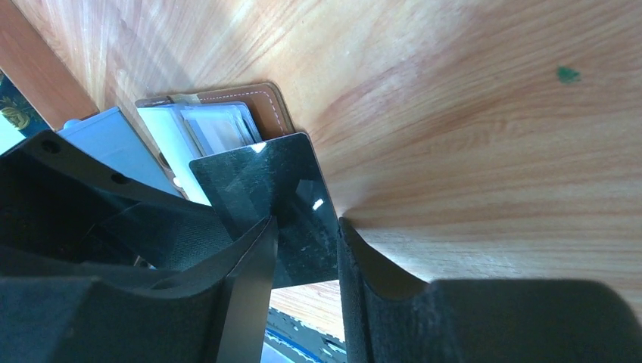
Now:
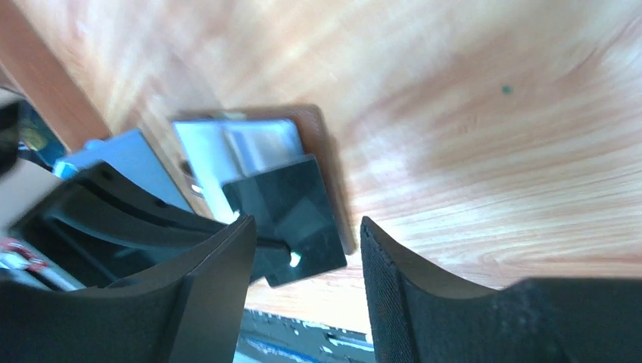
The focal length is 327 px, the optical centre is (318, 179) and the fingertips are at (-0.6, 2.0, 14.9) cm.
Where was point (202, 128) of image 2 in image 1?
[160, 114]
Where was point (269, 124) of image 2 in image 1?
[222, 107]
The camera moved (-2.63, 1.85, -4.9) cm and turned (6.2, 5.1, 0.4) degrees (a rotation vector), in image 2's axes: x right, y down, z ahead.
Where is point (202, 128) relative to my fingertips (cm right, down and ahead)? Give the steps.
Same point in image 1: (160, 114)
Lens distortion: small
Corrected for the turn = (160, 114) rotated by (-6.2, -5.1, -0.4) degrees = (125, 149)
Parallax in x = 125 - 202 = -77 px
Pixels from centre = 125 - 318 = -193 px
Depth = (focal length * move right - pixels from centre * move ahead) / parallax = (327 * (-2.63) - (-193) * (-4.9)) / (-77) = (-860.01 - 945.7) / (-77) = -1805.71 / (-77) = 23.5 cm
Right of the camera = (x - centre x) * depth / focal length = (202 - 318) * 23.5 / 327 = -8.3 cm
Down from the camera = (y - centre y) * depth / focal length = (128 - 179) * 23.5 / 327 = -3.7 cm
Offset = (right, down, depth) - fingertips = (-8.3, -3.7, 23.5) - (-0.6, 2.0, 14.9) = (-7.7, -5.7, 8.6) cm
Between the fingers? no
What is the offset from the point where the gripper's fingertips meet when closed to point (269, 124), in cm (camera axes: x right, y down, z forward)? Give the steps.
Same point in image 1: (222, 107)
Lens distortion: small
Corrected for the turn = (222, 107) rotated by (-6.2, -5.1, -0.4) degrees = (191, 143)
Parallax in x = 191 - 269 = -78 px
Pixels from centre = 191 - 318 = -127 px
Depth = (focal length * move right - pixels from centre * move ahead) / parallax = (327 * (-2.63) - (-127) * (-4.9)) / (-78) = (-860.01 - 622.3) / (-78) = -1482.31 / (-78) = 19.0 cm
Right of the camera = (x - centre x) * depth / focal length = (269 - 318) * 19.0 / 327 = -2.8 cm
Down from the camera = (y - centre y) * depth / focal length = (124 - 179) * 19.0 / 327 = -3.2 cm
Offset = (right, down, depth) - fingertips = (-2.8, -3.2, 19.0) - (-0.6, 2.0, 14.9) = (-2.2, -5.2, 4.1) cm
Between the fingers? no
